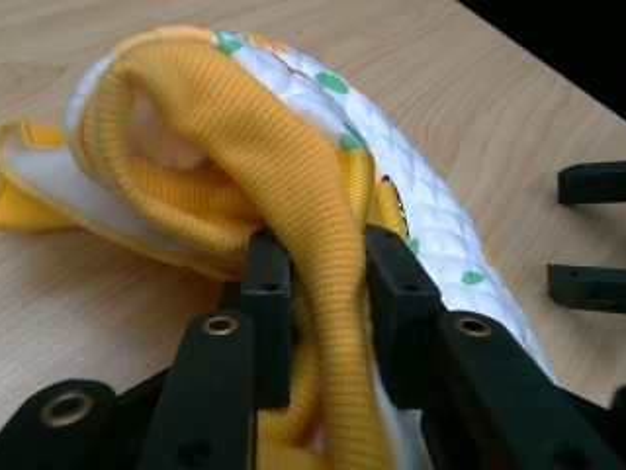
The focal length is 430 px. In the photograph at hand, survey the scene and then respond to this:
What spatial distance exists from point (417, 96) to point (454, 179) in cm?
6.4

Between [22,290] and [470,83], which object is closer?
[22,290]

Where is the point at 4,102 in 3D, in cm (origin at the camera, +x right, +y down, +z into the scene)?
(-14.2, -6.1, 18.5)

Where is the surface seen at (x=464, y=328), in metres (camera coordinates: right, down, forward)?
(0.025, 0.016, 0.074)

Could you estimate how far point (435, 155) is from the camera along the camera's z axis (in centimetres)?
24.8

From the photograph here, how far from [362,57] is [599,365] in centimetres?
21.4

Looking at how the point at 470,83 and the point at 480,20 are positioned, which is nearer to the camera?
the point at 470,83

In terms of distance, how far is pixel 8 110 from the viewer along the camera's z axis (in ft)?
0.60

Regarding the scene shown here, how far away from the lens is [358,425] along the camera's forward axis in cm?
7.6

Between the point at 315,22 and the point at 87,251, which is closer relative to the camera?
the point at 87,251

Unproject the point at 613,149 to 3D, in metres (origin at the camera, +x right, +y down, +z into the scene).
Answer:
(0.203, -0.058, 0.303)

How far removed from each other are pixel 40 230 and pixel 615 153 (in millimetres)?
346

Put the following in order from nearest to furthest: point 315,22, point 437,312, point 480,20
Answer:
point 437,312
point 315,22
point 480,20

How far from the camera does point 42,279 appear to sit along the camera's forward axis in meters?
0.15

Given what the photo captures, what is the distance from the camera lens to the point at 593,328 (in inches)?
8.54

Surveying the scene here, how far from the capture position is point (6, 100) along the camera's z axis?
0.19 metres

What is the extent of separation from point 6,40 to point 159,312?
6.60 inches

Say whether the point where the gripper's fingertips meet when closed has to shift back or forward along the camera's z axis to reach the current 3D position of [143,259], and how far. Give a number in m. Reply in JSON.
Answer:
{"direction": "forward", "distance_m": 0.053}

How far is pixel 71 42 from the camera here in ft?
0.70

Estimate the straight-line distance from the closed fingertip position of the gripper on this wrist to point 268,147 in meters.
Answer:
0.04

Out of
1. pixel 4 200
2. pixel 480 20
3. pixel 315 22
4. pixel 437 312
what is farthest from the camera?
pixel 480 20

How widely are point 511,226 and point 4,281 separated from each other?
23.8 centimetres

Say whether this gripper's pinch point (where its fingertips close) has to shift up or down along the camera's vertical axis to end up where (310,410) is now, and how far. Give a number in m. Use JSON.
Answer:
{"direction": "down", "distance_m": 0.027}

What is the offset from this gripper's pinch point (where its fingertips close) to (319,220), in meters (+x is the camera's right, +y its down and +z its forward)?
(0.001, -0.011, -0.024)

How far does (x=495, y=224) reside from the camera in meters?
0.23

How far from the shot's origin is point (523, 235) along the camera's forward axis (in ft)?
0.77
